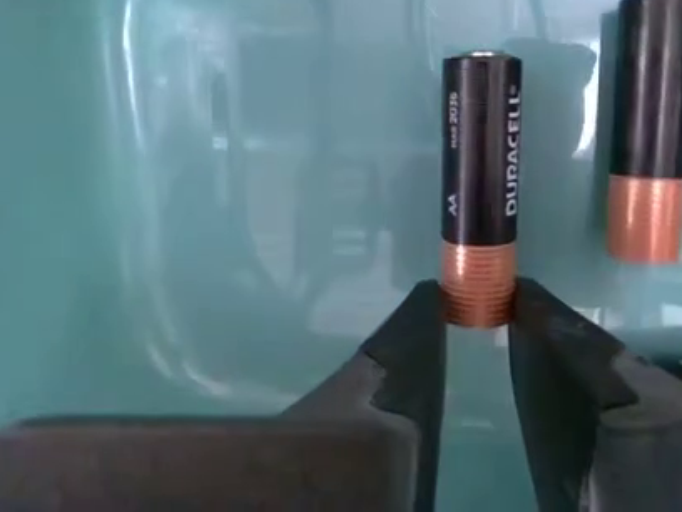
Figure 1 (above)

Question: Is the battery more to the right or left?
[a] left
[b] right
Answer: [b]

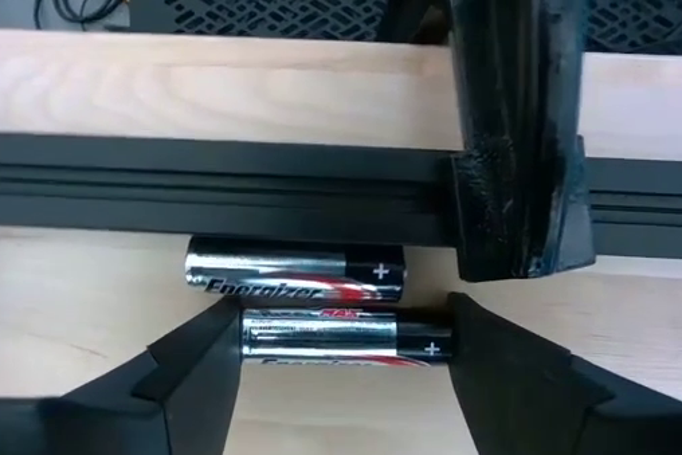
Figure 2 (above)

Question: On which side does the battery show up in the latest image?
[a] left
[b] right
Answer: [a]

